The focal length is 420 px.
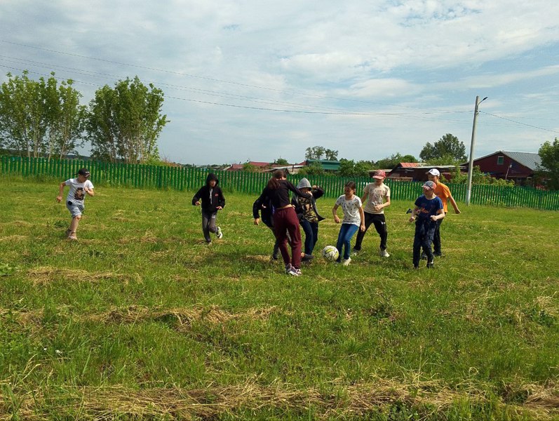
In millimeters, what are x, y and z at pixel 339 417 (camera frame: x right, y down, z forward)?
(426, 1458, 2998)

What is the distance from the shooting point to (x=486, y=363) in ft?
12.7

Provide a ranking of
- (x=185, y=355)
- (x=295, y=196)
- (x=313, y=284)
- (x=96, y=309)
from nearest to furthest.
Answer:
(x=185, y=355) → (x=96, y=309) → (x=313, y=284) → (x=295, y=196)

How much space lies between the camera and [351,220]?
814cm

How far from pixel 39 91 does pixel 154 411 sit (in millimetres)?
40042

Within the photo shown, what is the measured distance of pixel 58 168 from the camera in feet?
83.9

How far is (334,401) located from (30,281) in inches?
170

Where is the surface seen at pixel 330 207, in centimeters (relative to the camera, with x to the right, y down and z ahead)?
(250, -15, 2075)

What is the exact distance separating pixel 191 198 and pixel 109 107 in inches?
956

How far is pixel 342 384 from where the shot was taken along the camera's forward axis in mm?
3408

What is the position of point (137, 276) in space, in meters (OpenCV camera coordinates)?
(-2.02, 0.94, 6.05)

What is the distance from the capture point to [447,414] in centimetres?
307

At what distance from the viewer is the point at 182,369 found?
11.6ft

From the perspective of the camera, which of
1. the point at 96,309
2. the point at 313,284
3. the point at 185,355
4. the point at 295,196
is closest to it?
the point at 185,355

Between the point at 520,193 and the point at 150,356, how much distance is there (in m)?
34.1

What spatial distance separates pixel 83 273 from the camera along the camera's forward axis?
6.01 meters

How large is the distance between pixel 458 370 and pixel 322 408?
142cm

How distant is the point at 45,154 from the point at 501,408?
145ft

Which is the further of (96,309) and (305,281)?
(305,281)

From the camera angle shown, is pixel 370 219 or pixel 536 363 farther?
pixel 370 219

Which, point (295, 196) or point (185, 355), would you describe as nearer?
point (185, 355)

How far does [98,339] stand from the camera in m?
4.01

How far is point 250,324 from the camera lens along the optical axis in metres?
4.52
